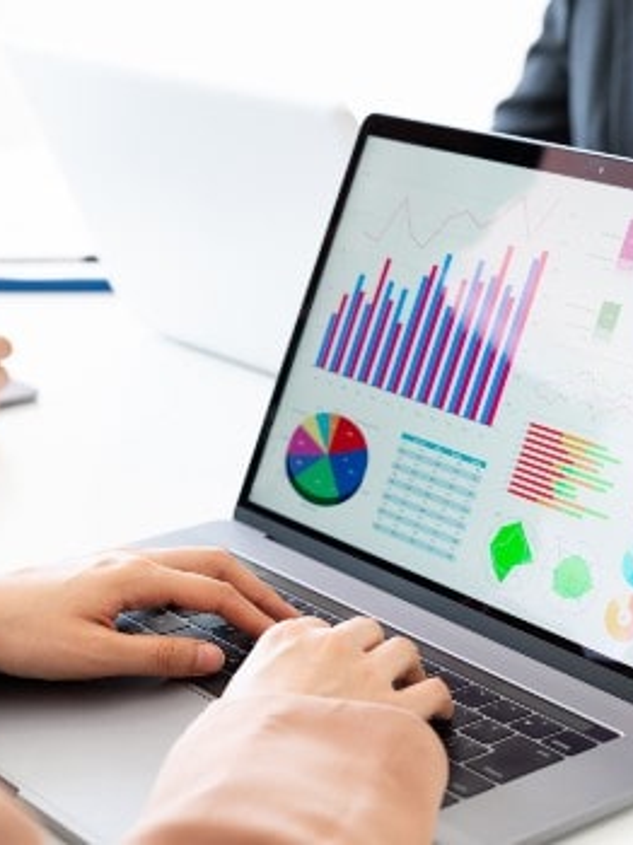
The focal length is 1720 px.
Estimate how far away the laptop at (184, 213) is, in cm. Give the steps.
Opposite edges: (11, 61), (356, 127)
True span ≈ 31.0 cm
Span in pixels = sqrt((356 - 11)^2 + (127 - 61)^2) = 351 px
Distance from the camera = focal length * true span / span in pixels = 1720 * 31.0 / 351 = 151.9 cm
